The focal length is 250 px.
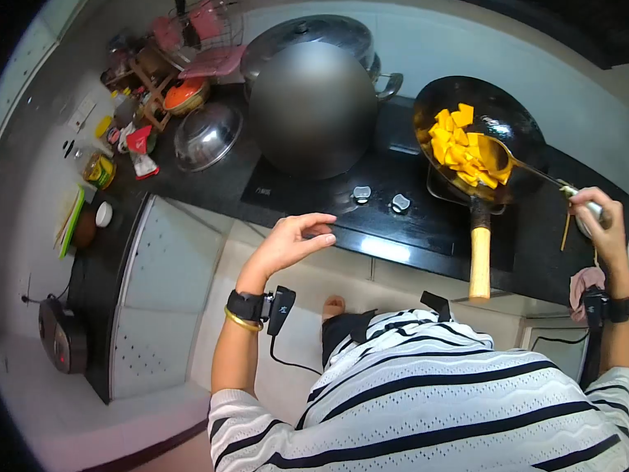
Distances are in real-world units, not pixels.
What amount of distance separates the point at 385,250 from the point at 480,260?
38.00 inches

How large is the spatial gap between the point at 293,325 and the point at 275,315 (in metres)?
0.948

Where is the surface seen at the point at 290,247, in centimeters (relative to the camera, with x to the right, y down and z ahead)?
(-3.2, 1.4, 32.5)

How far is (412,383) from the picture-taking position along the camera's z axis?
155 millimetres

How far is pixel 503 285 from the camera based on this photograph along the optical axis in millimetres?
518

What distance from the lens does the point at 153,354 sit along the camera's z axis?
40.60 inches

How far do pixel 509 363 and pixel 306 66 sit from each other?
1.978 feet

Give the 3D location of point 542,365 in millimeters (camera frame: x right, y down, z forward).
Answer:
(196, 118, 131)

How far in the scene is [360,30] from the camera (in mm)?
394

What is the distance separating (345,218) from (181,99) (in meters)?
0.839

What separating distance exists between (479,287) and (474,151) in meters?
0.390

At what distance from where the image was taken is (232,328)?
0.994 feet

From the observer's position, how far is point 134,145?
2.640 feet

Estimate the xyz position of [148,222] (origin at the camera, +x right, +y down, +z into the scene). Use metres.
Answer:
(-0.705, -0.053, 0.899)

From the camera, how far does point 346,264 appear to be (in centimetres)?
114.0

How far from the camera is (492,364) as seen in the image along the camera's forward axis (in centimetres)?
15.6

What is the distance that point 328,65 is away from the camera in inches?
17.99

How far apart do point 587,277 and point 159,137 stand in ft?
5.267
